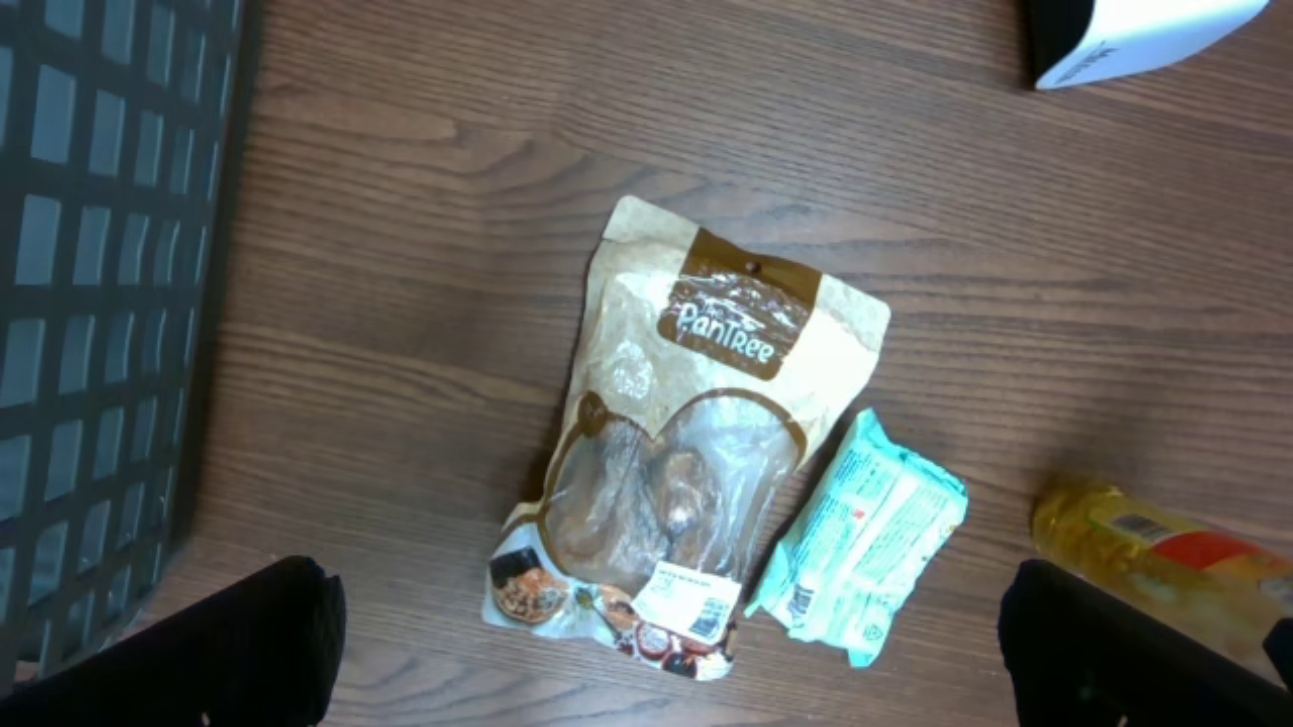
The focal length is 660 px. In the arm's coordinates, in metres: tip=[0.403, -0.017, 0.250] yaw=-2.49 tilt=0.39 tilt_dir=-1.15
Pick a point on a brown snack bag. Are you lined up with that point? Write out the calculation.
Brown snack bag: at (730, 340)
Where the gripper would land: (606, 397)
Gap right in the picture ≈ 0.064 m
Gap up in the picture ≈ 0.028 m
Picture right, in the arm's axes = (cos(yaw), sin(yaw)) = (cos(-2.49), sin(-2.49)) = (-0.795, -0.606)
Picture up, in the arm's axes = (-sin(yaw), cos(yaw)) = (0.606, -0.795)
Move = gap right × picture right + gap up × picture up = 0.064 × (-0.795, -0.606) + 0.028 × (0.606, -0.795) = (-0.034, -0.061) m
Goal = tip + move = (0.403, -0.017) + (-0.034, -0.061) = (0.369, -0.078) m
Distance to move = √((-0.034)² + (-0.061)²) = 0.070 m
Lined up (within 0.02 m)? 0.070 ≥ 0.02, so no
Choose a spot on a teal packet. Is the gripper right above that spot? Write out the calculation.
Teal packet: at (877, 522)
Where the gripper would land: (606, 397)
Gap right in the picture ≈ 0.140 m
Gap up in the picture ≈ -0.065 m
Picture right, in the arm's axes = (cos(yaw), sin(yaw)) = (cos(-2.49), sin(-2.49)) = (-0.795, -0.606)
Picture up, in the arm's axes = (-sin(yaw), cos(yaw)) = (0.606, -0.795)
Move = gap right × picture right + gap up × picture up = 0.140 × (-0.795, -0.606) + (-0.065) × (0.606, -0.795) = (-0.151, -0.033) m
Goal = tip + move = (0.403, -0.017) + (-0.151, -0.033) = (0.252, -0.050) m
Distance to move = √((-0.151)² + (-0.033)²) = 0.155 m
Lined up (within 0.02 m)? 0.155 ≥ 0.02, so no
